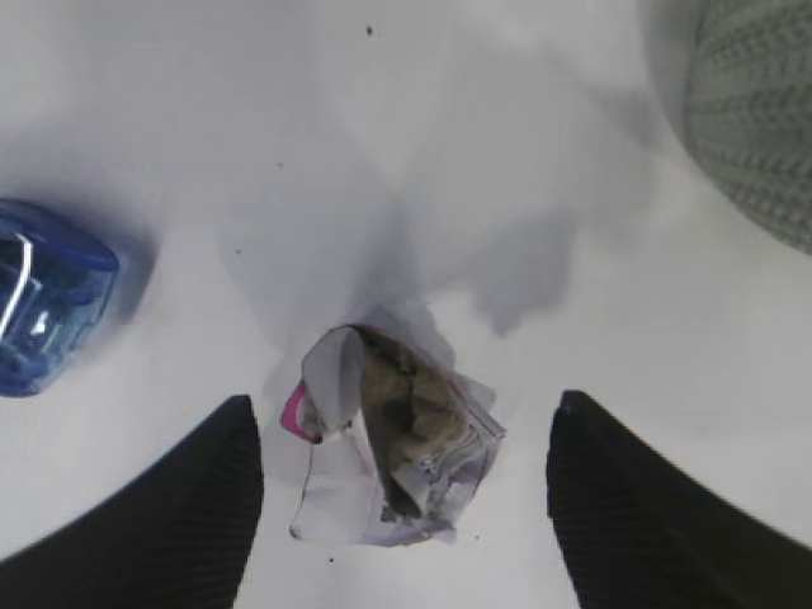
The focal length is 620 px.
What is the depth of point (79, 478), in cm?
15.1
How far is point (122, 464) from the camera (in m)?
0.152
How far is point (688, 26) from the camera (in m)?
0.149
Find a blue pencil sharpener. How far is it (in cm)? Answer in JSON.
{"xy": [57, 269], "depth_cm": 12.9}
